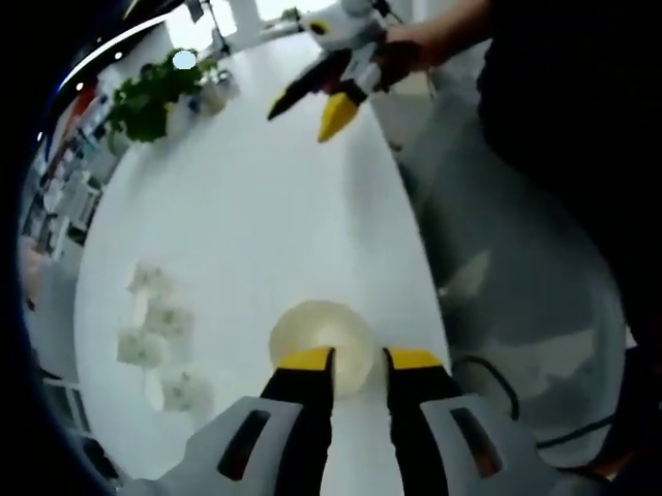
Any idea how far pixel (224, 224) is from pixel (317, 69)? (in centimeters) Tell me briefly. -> I'd say 25.8 cm.
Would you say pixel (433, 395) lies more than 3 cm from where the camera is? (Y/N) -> Y
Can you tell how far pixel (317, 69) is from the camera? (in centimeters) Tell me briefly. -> It's about 20.5 cm away.
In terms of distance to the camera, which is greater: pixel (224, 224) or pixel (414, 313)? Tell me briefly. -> Pixel (224, 224), it's more distant.
